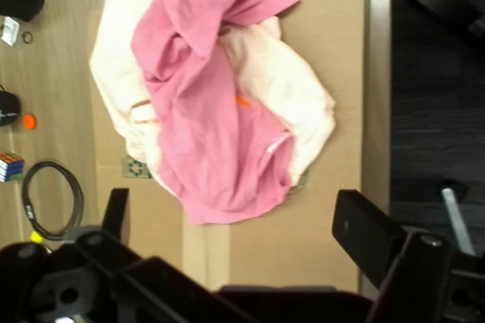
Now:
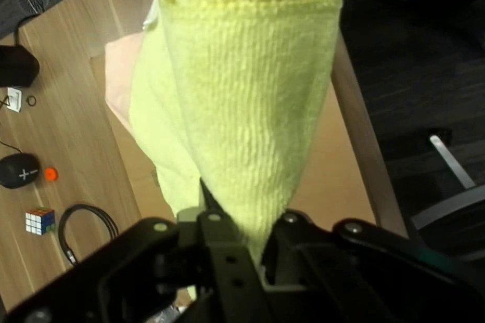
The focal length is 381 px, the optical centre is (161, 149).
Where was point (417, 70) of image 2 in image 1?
[453, 114]
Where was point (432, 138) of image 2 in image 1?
[445, 190]
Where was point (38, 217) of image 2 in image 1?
[4, 163]
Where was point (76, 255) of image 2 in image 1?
[35, 212]
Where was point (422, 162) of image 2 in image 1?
[425, 210]
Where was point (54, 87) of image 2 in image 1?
[54, 29]
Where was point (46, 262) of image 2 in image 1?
[3, 210]
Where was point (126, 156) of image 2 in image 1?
[100, 133]
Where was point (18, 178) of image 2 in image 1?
out of view
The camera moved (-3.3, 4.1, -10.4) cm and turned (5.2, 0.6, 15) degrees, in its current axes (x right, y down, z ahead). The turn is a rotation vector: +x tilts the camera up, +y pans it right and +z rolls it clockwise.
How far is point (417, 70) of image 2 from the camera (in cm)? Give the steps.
Match in image 1: (453, 114)
Lens distortion: small
Without the rotation = (453, 114) rotated by (-5.2, -0.6, -15) degrees = (429, 76)
Disparity in x = 429 - 417 = 12 px
Pixels from centre = 429 - 161 = 268 px
Depth = (focal length * move right - pixels from centre * move ahead) / disparity = (381 * (-3.3) - 268 * (-10.4)) / 12 = (-1257.3 - (-2787.2)) / 12 = 1529.9 / 12 = 127.5 cm
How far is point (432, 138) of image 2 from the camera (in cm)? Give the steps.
Match in image 1: (445, 190)
Lens distortion: small
Without the rotation = (445, 190) rotated by (-5.2, -0.6, -15) degrees = (446, 150)
Disparity in x = 446 - 432 = 14 px
Pixels from centre = 446 - 161 = 285 px
Depth = (focal length * move right - pixels from centre * move ahead) / disparity = (381 * (-3.3) - 285 * (-10.4)) / 14 = (-1257.3 - (-2964)) / 14 = 1706.7 / 14 = 121.9 cm
